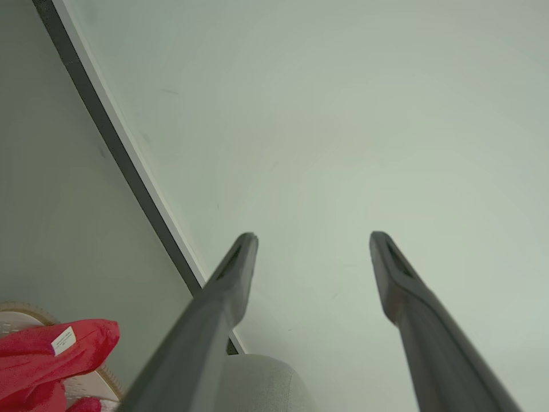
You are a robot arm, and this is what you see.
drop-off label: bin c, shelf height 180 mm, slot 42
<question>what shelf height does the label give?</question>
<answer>180 mm</answer>
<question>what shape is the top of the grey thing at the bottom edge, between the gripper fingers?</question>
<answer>its top is rounded, like a smooth dome.</answer>
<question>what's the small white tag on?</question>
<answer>it's on the red item at the lower left.</answer>
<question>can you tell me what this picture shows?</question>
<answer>two grey gripper fingers in front of a big, plain pale surface, with a dark strip along its edge and a red item with a white tag in the lower left corner.</answer>
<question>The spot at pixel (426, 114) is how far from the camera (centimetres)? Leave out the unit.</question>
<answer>55.0</answer>
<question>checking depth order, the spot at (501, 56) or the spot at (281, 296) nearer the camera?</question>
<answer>spot at (501, 56)</answer>
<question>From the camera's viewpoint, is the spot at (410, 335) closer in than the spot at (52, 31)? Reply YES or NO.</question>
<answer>YES</answer>
